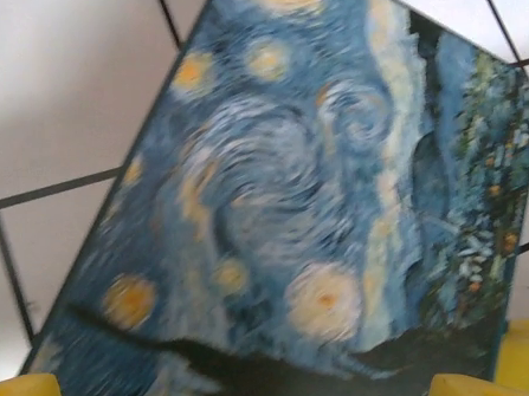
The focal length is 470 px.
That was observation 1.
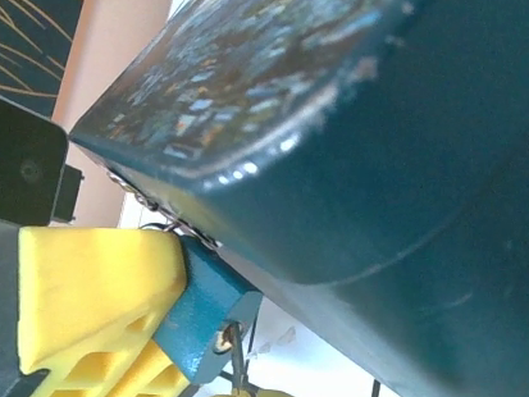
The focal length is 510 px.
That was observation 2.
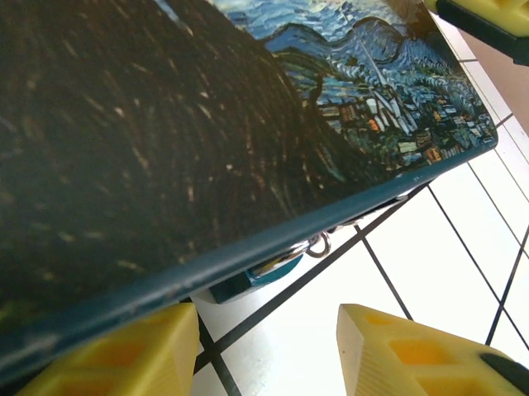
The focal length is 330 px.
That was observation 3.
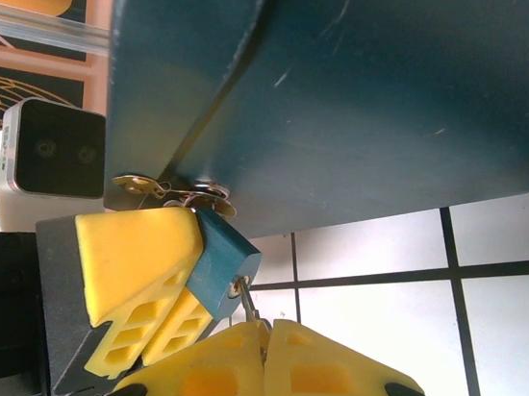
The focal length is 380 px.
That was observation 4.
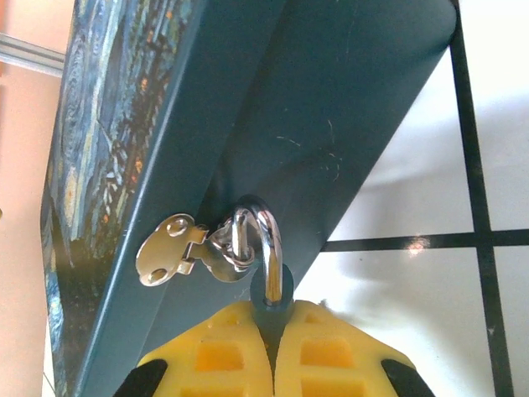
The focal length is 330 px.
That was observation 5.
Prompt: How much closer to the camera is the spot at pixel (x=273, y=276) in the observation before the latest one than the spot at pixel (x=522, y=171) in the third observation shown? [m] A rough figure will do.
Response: 0.17

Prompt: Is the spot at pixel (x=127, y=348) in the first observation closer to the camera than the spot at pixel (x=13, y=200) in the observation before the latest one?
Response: yes

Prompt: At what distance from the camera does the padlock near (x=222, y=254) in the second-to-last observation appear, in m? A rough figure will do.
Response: 0.11

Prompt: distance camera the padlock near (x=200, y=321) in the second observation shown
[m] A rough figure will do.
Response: 0.10

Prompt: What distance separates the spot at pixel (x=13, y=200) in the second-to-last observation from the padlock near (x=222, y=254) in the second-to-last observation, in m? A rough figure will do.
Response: 0.11

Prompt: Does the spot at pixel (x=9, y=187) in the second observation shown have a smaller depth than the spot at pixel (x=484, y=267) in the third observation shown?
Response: yes

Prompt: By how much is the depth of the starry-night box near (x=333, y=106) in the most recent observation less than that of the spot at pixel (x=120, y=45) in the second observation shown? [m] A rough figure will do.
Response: 0.67

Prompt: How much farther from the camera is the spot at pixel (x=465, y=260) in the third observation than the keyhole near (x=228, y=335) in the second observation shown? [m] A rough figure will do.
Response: 0.12

